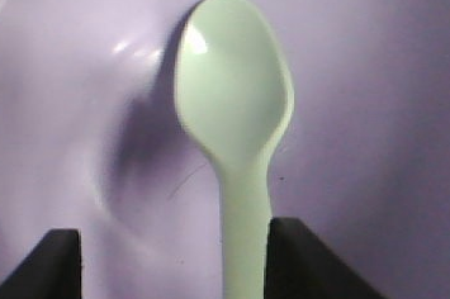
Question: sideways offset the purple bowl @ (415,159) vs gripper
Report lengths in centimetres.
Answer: 6.7 to the right

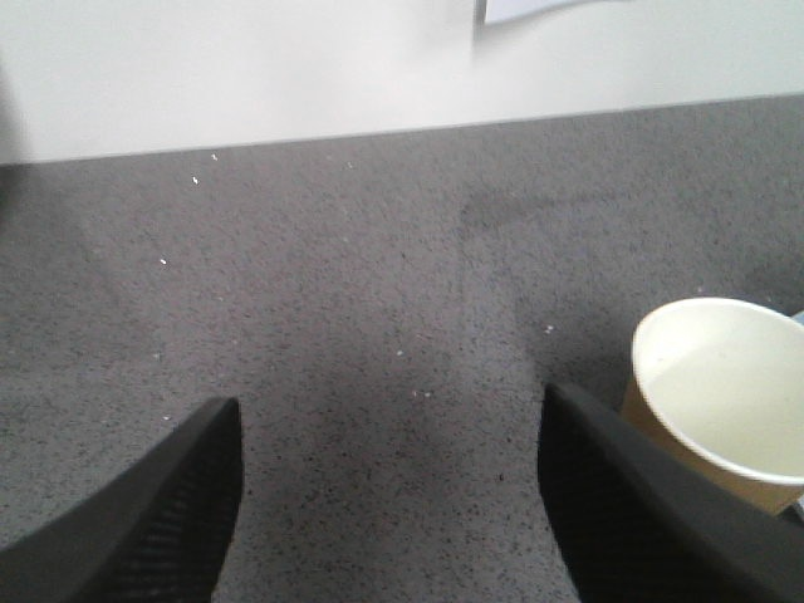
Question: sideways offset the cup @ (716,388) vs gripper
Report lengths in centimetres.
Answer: 16.9 to the right

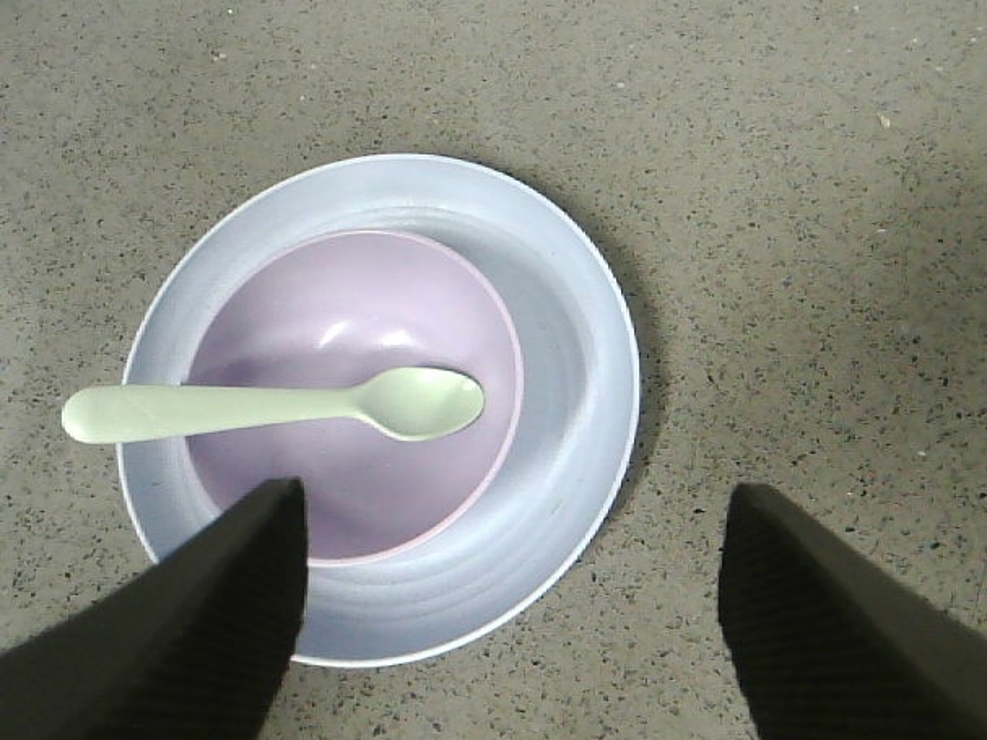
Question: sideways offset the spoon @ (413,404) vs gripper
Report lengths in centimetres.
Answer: 4.2 to the left

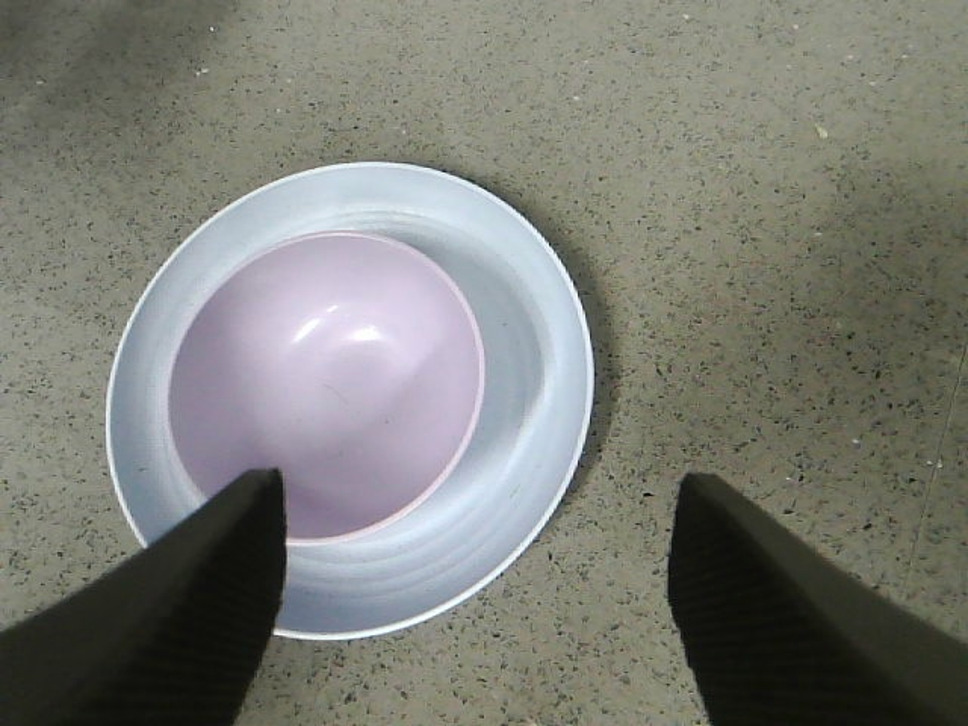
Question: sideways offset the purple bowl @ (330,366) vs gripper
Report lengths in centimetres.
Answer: 7.0 to the left

